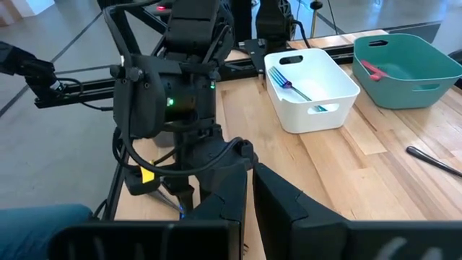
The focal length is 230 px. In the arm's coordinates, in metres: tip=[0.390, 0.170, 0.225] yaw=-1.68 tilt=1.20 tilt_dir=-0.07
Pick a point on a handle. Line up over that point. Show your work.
Handle: at (413, 151)
Where the gripper would land: below the image
Offset right in the image ≈ 0.282 m
Offset up in the image ≈ 0.206 m
Image right, in the arm's axes = (cos(yaw), sin(yaw)) = (cos(-1.68), sin(-1.68)) = (-0.109, -0.994)
Image up, in the arm's axes = (-sin(yaw), cos(yaw)) = (0.994, -0.109)
Move = offset right × image right + offset up × image up = 0.282 × (-0.109, -0.994) + 0.206 × (0.994, -0.109) = (0.174, -0.303) m
New position = tip + move = (0.390, 0.170) + (0.174, -0.303) = (0.564, -0.133) m
Length of the move = √(0.174² + (-0.303)²) = 0.349 m
Lined up already (within 0.02 m)? 0.349 ≥ 0.02, so no
